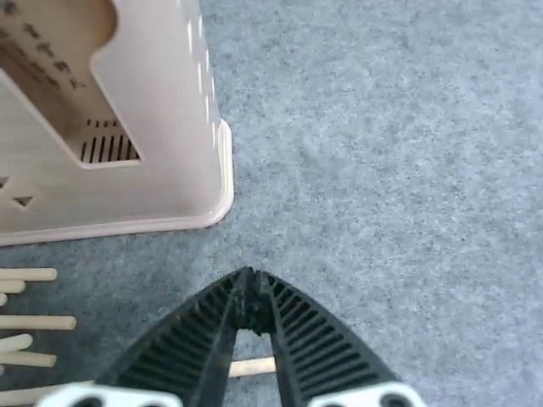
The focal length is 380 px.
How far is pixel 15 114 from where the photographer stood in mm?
113

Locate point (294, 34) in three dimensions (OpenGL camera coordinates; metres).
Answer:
(0.009, 0.115, -0.260)

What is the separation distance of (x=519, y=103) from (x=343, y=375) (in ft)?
0.716

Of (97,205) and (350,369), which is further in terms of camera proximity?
(97,205)

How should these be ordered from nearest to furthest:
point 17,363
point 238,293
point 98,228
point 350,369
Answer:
1. point 350,369
2. point 238,293
3. point 17,363
4. point 98,228

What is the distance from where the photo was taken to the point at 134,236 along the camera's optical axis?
0.614 feet

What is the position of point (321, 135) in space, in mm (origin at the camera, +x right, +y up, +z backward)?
(23, 39, -217)

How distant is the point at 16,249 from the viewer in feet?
0.602

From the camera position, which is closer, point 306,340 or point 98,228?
point 306,340

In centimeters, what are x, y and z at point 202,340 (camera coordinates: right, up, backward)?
(-1.9, -3.3, -9.4)

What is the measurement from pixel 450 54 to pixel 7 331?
28.8 cm

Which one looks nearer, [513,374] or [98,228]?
[513,374]

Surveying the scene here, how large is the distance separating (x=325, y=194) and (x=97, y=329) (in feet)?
0.401

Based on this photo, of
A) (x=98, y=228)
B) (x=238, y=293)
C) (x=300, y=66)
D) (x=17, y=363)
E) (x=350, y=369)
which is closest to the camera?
(x=350, y=369)

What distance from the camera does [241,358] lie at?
0.160 meters

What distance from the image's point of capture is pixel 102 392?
7.1cm

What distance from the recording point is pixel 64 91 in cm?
11.6

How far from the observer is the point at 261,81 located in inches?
9.38

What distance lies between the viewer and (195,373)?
8.4 centimetres

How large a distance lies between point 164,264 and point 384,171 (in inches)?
4.81

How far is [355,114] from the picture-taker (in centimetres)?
22.5

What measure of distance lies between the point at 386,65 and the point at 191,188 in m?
0.157

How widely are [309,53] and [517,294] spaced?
0.182 m
